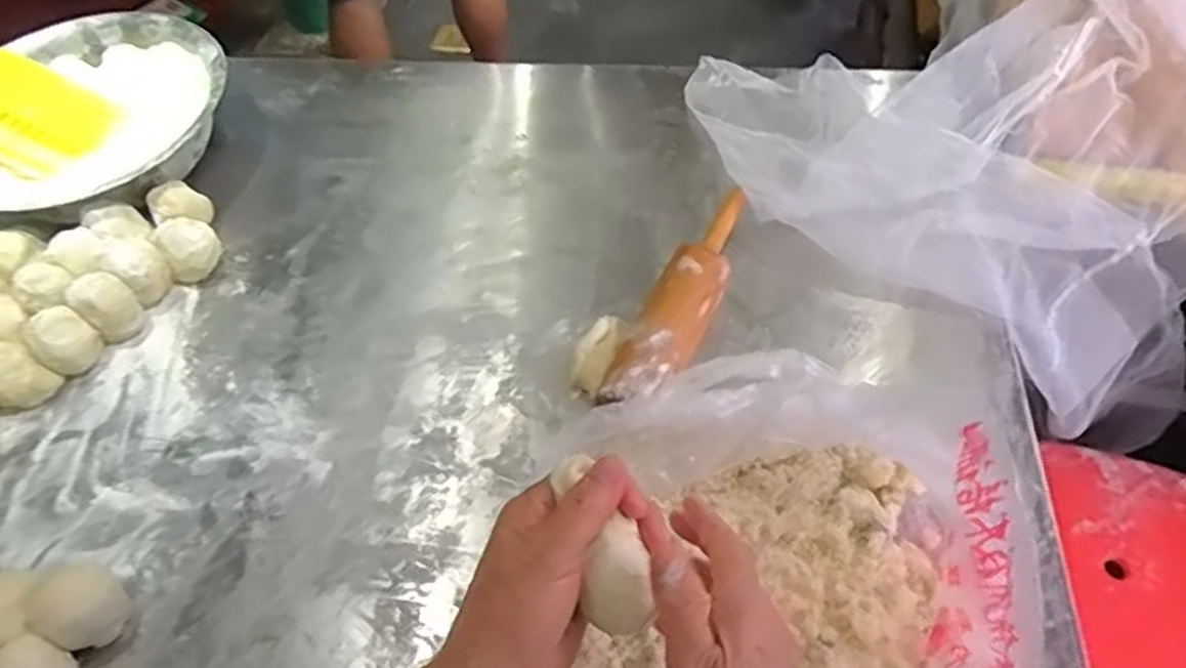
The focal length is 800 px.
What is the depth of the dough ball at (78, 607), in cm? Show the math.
Edges: (25, 607), (133, 607)
Actual span ≈ 7.4 cm
Span in the image = 133 − 25 = 108 px
Distance from the camera = focal length × actual span / span in the image = 800 × 7.4 / 108 = 54.8 cm
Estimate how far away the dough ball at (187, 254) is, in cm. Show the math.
Edges: (170, 218), (204, 279)
Actual span ≈ 6.4 cm
Span in the image = √((204 − 170)² + (279 − 218)²) = 70 px
Distance from the camera = focal length × actual span / span in the image = 800 × 6.4 / 70 = 73.1 cm
